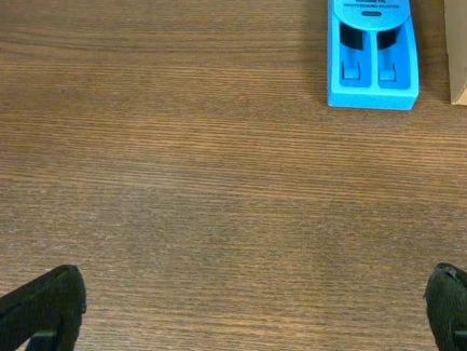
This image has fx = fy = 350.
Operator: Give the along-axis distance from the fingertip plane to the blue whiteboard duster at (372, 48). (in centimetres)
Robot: about 15.9 cm
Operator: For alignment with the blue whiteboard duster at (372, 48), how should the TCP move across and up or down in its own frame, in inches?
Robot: 2.8 in right, 1.5 in up
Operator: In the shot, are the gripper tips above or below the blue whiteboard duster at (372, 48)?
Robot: below
